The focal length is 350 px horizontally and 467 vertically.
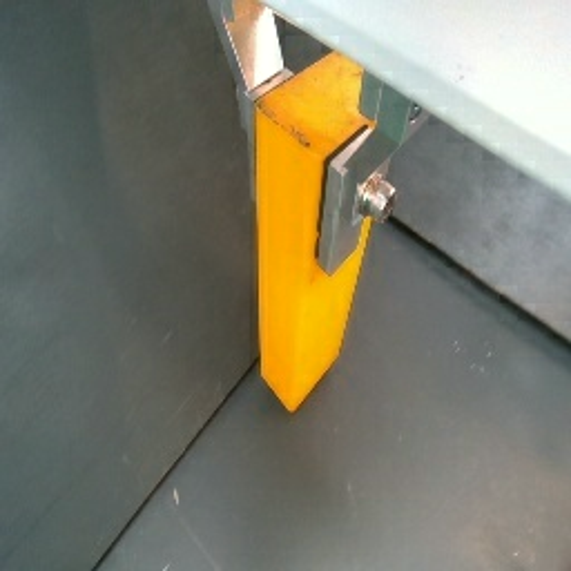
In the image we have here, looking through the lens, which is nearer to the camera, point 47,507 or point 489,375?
point 47,507

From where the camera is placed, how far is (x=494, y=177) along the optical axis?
0.940ft

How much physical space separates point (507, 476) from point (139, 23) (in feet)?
1.02

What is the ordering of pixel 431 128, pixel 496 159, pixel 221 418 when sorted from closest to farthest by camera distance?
pixel 221 418 → pixel 496 159 → pixel 431 128

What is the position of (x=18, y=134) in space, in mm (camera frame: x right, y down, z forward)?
(-126, -56, 167)

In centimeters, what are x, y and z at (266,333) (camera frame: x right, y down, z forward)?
(-0.7, 2.0, 20.3)

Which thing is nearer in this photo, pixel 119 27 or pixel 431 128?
pixel 119 27

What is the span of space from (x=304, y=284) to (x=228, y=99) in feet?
0.43

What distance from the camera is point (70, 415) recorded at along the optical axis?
181 mm

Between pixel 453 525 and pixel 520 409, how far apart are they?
88 millimetres

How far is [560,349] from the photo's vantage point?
273 millimetres

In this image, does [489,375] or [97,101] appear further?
[489,375]

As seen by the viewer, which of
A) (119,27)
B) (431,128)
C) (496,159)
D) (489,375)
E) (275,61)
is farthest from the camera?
(431,128)

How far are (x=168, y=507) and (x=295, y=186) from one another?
0.549 feet

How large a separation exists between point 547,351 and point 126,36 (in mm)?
340

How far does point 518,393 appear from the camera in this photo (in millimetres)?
254

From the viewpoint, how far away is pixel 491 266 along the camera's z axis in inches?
11.27

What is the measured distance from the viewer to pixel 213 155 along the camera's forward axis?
22.8 cm

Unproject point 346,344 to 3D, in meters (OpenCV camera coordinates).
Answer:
(0.052, 0.033, 0.268)

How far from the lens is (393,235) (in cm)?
32.3

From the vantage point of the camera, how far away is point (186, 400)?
218 mm

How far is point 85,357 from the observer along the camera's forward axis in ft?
0.61

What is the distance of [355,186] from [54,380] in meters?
0.16
